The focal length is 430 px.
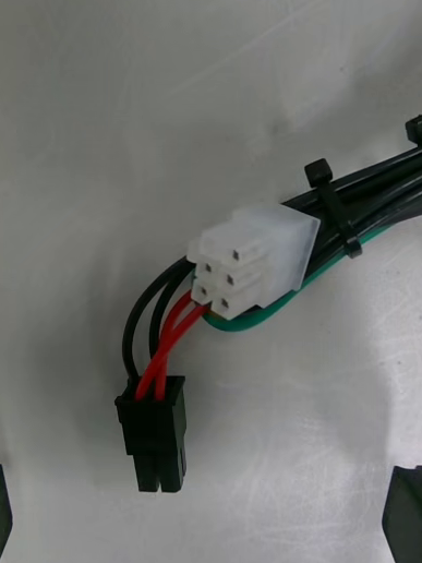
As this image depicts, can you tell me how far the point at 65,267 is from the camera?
0.098 m

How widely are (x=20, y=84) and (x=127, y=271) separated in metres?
0.045

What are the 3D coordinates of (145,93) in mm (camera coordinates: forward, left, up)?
(89, 14, 40)

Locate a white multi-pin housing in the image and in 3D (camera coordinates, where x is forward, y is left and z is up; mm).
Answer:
(251, 260), at (63, -6, 3)

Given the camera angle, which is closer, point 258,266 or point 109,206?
point 258,266

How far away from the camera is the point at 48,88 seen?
87mm

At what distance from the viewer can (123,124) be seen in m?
0.090

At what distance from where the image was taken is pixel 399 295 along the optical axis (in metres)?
0.104

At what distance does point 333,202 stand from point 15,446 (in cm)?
9.8

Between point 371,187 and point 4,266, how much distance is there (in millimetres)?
80

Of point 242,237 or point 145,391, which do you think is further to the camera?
point 145,391

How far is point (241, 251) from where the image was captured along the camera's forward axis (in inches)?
2.44

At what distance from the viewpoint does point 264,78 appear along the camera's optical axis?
0.293ft

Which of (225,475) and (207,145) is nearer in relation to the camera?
(207,145)

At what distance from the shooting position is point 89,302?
101mm

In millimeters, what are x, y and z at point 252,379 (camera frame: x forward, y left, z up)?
(109, -10, -25)

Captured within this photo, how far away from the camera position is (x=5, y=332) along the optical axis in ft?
0.332
